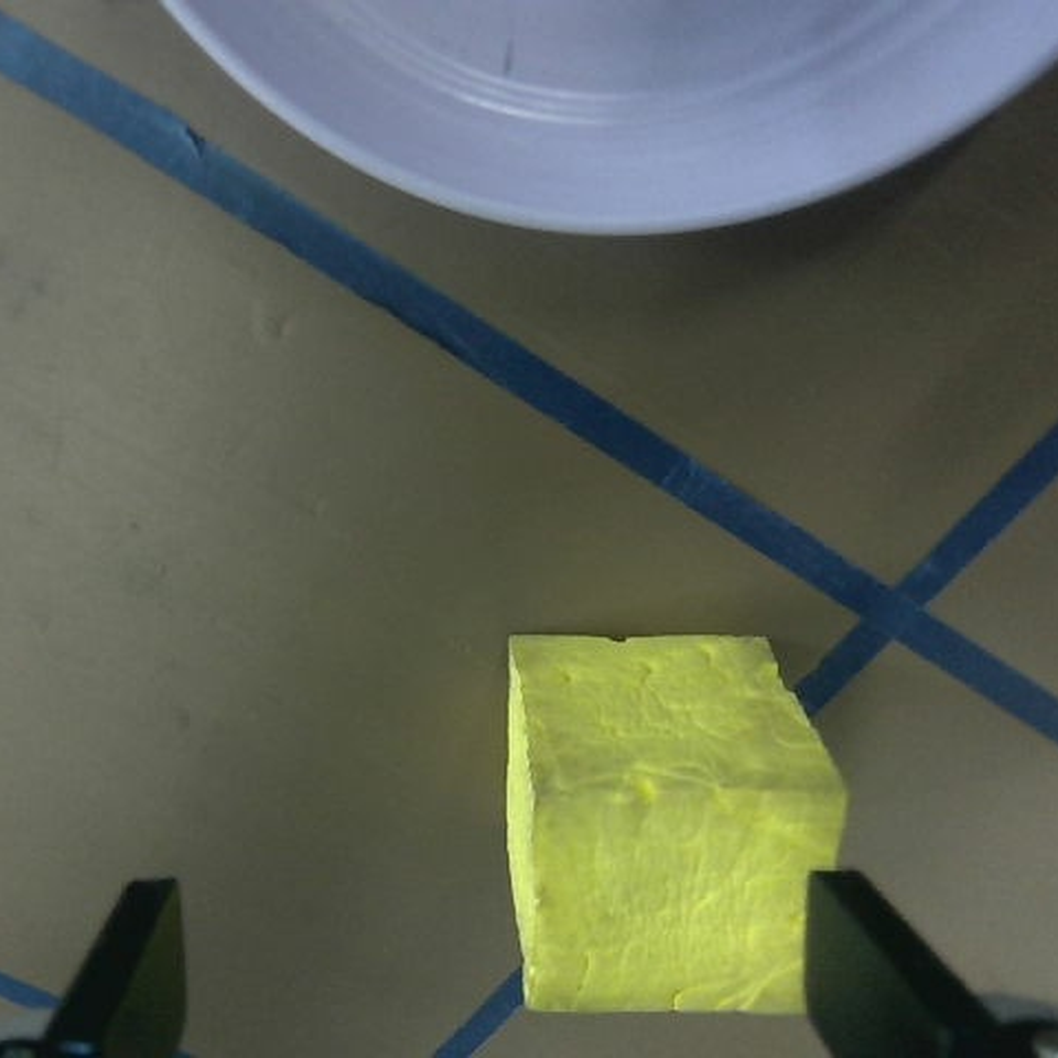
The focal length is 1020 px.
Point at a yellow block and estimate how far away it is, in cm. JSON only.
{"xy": [677, 794], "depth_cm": 18.6}
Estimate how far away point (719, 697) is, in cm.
21.3
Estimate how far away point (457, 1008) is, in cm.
29.0
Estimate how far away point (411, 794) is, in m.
0.26
